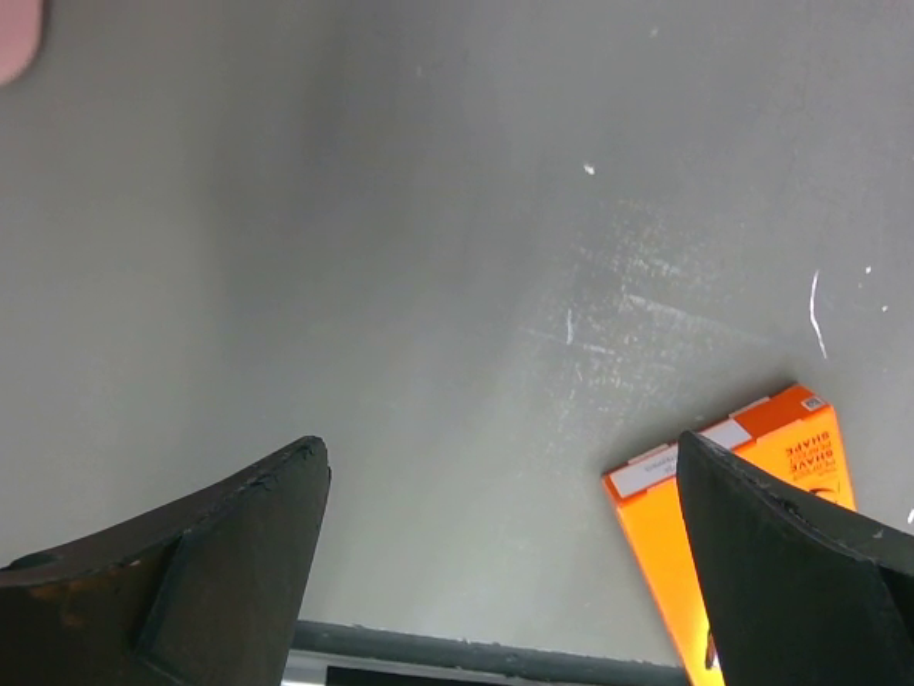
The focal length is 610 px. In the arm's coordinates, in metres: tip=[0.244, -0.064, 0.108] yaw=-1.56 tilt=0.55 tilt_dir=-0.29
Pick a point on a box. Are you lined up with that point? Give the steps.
Box: at (788, 433)
Where the gripper would land: (459, 338)
Gap right in the picture ~ 0.133 m
Gap up in the picture ~ -0.041 m
Picture right, in the arm's axes = (cos(yaw), sin(yaw)) = (cos(-1.56), sin(-1.56)) = (0.011, -1.000)
Picture up, in the arm's axes = (-sin(yaw), cos(yaw)) = (1.000, 0.011)
Move = gap right * picture right + gap up * picture up = 0.133 * (0.011, -1.000) + (-0.041) * (1.000, 0.011) = (-0.040, -0.133) m
Goal = tip + move = (0.244, -0.064) + (-0.040, -0.133) = (0.204, -0.197) m
Distance to move = sqrt((-0.040)**2 + (-0.133)**2) = 0.139 m
Lined up (within 0.02 m)? 0.139 >= 0.02, so no
